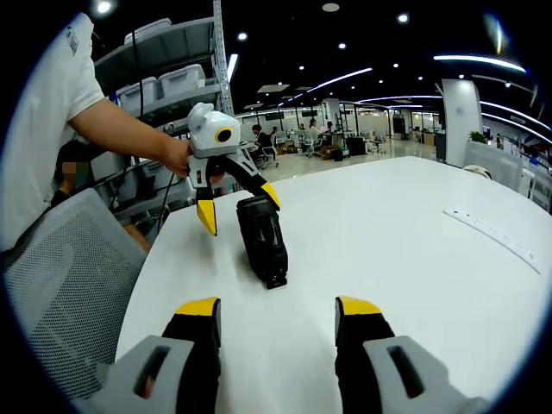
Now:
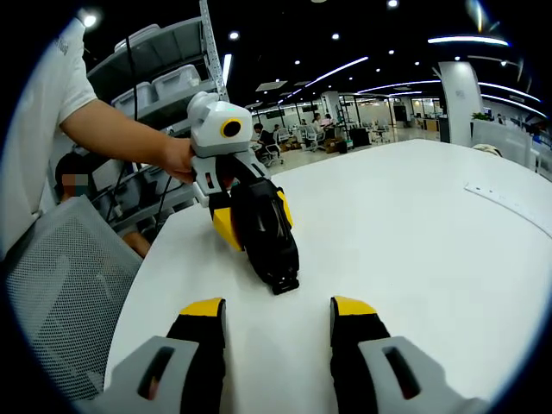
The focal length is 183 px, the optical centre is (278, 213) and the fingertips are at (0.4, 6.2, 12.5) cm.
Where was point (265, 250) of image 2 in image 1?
[262, 254]
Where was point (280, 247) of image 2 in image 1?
[274, 252]
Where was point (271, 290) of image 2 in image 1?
[265, 284]
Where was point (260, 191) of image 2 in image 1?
[262, 208]
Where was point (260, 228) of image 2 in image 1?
[261, 238]
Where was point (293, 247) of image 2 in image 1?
[284, 253]
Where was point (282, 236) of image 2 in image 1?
[276, 245]
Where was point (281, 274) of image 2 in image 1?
[273, 273]
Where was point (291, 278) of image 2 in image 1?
[281, 277]
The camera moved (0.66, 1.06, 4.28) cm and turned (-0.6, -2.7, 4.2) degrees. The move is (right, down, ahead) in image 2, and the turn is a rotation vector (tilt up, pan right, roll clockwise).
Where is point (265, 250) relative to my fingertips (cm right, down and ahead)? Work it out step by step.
Match in image 1: (262, 254)
Lens distortion: small
Without the rotation = (262, 254) rotated by (0.6, 2.7, -4.2) degrees = (274, 253)
Disparity in x = 274 - 265 = 9 px, too small to triangulate
Depth by eye ≈ 15.0 cm
Right of the camera = (x - centre x) × depth / focal length = (265 - 278) × 15.0 / 183 = -1.1 cm
Down from the camera = (y - centre y) × depth / focal length = (250 - 213) × 15.0 / 183 = 3.0 cm
From the fingertips = (right, down, depth) - fingertips = (-1.1, 3.0, 15.0) - (0.4, 6.2, 12.5) = (-1.5, -3.2, 2.5) cm
Would the fingertips close on that exact spot? no
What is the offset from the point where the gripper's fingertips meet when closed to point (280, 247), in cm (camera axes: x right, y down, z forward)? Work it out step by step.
Match in image 1: (274, 252)
Lens distortion: small
Without the rotation = (274, 252) rotated by (0.6, 2.7, -4.2) degrees = (285, 250)
Disparity in x = 285 - 280 = 5 px, too small to triangulate
Depth by eye ≈ 15.1 cm
Right of the camera = (x - centre x) × depth / focal length = (280 - 278) × 15.1 / 183 = 0.2 cm
Down from the camera = (y - centre y) × depth / focal length = (247 - 213) × 15.1 / 183 = 2.8 cm
From the fingertips = (right, down, depth) - fingertips = (0.2, 2.8, 15.1) - (0.4, 6.2, 12.5) = (-0.2, -3.4, 2.6) cm
Would the fingertips close on that exact spot? no
